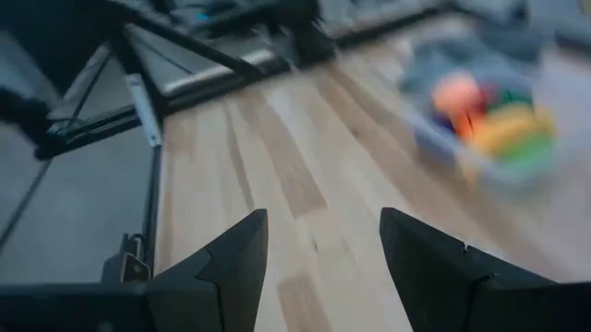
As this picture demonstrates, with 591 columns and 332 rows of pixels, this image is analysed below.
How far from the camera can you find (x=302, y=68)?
26.76 inches

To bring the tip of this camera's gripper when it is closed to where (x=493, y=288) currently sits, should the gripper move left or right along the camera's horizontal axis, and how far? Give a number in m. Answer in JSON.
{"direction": "right", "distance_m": 0.025}

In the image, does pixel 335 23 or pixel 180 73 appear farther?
pixel 335 23

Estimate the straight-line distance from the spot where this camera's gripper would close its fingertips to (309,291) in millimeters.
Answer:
226

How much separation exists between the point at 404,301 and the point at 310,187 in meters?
0.324

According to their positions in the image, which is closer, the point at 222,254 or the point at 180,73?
the point at 222,254

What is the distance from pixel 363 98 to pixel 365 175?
0.643 ft

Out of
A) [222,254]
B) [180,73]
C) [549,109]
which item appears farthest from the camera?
[180,73]

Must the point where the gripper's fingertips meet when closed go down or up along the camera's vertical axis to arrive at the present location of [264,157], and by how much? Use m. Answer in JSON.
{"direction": "up", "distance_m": 0.035}

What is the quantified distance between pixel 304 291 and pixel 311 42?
0.543 meters

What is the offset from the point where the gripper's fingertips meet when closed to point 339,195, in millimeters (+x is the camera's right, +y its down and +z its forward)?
(45, 18, 281)

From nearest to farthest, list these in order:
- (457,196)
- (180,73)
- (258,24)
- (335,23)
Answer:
1. (457,196)
2. (180,73)
3. (335,23)
4. (258,24)

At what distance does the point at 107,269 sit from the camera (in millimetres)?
315

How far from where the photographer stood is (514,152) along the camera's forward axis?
317 millimetres

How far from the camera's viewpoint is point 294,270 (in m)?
0.328

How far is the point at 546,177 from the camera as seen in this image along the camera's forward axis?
34.0cm

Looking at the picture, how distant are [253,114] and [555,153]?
45.8 cm

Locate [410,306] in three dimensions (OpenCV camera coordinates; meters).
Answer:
(0.032, 0.039, 0.084)

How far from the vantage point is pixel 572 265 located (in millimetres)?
269

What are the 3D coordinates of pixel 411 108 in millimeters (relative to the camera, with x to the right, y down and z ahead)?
(187, -97, 487)

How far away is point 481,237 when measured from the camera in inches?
12.10

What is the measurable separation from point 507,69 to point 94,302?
49.4 cm

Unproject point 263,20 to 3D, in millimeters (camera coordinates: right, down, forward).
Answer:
(-107, -477, 968)

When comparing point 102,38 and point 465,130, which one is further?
point 102,38

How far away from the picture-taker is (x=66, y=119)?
68.4cm

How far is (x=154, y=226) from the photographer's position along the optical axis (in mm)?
424

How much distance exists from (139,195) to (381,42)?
23.50 inches
